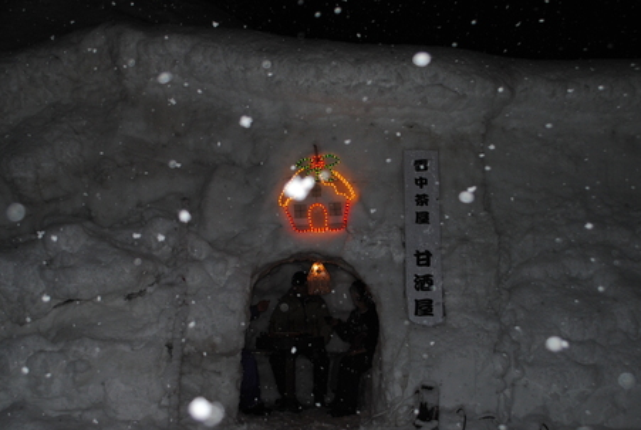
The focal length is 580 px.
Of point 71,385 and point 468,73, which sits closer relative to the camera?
point 71,385

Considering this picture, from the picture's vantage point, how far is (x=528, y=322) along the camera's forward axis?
19.7 ft

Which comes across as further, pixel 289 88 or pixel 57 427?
pixel 289 88

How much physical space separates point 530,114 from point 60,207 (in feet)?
17.3

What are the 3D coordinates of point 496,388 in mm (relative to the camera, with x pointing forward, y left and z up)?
(5844, -1786, -1761)

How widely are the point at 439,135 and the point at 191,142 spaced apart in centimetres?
281

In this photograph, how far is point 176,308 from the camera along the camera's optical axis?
19.1 feet

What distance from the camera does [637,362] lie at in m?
5.77

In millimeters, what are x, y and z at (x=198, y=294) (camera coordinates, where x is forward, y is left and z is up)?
(5990, 1273, -830)

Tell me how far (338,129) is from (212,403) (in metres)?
3.30

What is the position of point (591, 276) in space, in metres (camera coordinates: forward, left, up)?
(6.20, -2.88, -0.65)

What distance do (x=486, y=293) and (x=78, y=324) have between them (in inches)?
164

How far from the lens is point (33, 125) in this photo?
626cm

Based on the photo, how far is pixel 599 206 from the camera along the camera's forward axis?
21.5 ft

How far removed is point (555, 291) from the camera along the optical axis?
6124 mm

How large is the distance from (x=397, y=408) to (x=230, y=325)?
191 centimetres

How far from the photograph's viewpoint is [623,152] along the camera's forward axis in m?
6.81

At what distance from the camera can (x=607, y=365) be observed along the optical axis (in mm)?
5789

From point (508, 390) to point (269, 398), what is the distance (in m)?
4.11

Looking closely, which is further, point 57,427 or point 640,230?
point 640,230

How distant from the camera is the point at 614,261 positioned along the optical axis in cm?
625
